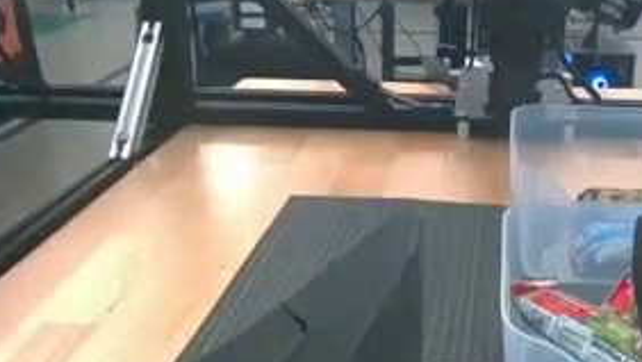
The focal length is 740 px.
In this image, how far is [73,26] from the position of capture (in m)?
3.830

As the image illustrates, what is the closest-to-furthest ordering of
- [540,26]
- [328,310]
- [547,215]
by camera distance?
[328,310] < [547,215] < [540,26]

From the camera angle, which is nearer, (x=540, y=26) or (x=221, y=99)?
(x=540, y=26)

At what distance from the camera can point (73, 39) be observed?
369.1 cm

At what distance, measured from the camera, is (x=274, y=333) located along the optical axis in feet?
0.250

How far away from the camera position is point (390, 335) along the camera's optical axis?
0.291ft

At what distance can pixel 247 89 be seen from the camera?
842 millimetres

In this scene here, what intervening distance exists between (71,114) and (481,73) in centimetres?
44.1

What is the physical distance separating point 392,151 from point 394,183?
8.0cm

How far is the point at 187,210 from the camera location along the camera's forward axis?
1.997 ft

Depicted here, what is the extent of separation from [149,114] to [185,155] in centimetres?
7.2

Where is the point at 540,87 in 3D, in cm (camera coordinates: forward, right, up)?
(72.9, 22.4, 9.5)

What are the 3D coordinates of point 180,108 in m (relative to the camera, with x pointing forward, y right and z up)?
(0.816, -0.143, 0.078)

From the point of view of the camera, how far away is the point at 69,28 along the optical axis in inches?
150.88

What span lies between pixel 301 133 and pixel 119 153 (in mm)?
174

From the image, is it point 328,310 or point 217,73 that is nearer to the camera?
point 328,310

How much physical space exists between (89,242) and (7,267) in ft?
0.173

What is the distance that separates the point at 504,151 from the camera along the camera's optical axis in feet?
2.306

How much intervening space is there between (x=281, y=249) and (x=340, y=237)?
0.043 meters

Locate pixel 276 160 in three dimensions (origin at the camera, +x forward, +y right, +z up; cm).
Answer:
(70.3, -3.8, 2.0)

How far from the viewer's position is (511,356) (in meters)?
0.346

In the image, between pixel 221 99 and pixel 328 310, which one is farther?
pixel 221 99

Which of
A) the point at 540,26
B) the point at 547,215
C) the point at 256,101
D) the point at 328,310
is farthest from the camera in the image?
the point at 256,101
